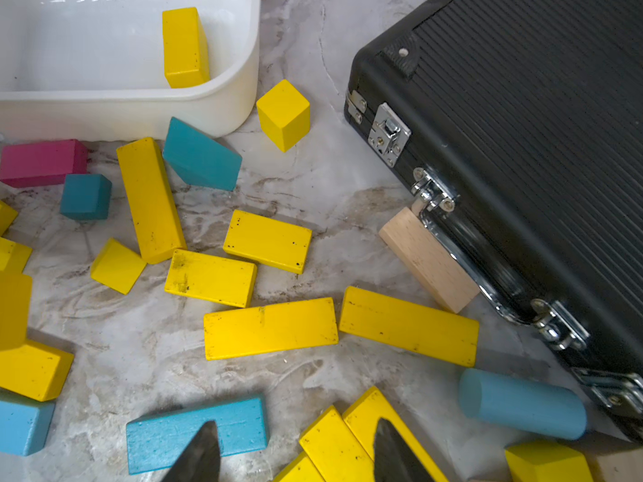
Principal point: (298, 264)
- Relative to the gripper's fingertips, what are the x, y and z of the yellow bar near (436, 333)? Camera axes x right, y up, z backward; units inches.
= 3.6, 0.3, -4.3
